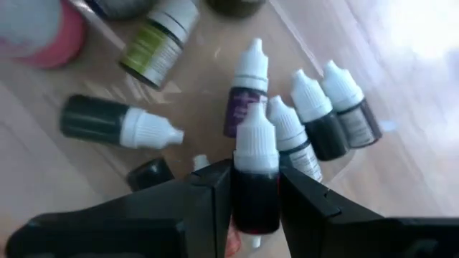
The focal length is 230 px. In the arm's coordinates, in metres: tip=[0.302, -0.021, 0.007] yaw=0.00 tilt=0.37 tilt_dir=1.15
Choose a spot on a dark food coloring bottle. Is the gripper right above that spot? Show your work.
Dark food coloring bottle: at (254, 188)
Spot straight below the gripper: (256, 169)
Gap right in the image ~ -0.005 m
Gap up in the image ~ -0.004 m
Image right, in the arm's axes = (cos(yaw), sin(yaw)) = (cos(0.00), sin(0.00)) = (1.000, 0.000)
Image up, in the arm's axes = (-sin(yaw), cos(yaw)) = (0.000, 1.000)
Move = gap right * image right + gap up * image up = -0.005 * (1.000, 0.000) + (-0.004) * (0.000, 1.000) = (-0.005, -0.004) m
Target = tip + move = (0.302, -0.021) + (-0.005, -0.004) = (0.297, -0.025) m
Length of the move = sqrt((-0.005)**2 + (-0.004)**2) = 0.006 m
Lined up (within 0.02 m)? 0.006 < 0.02, so yes
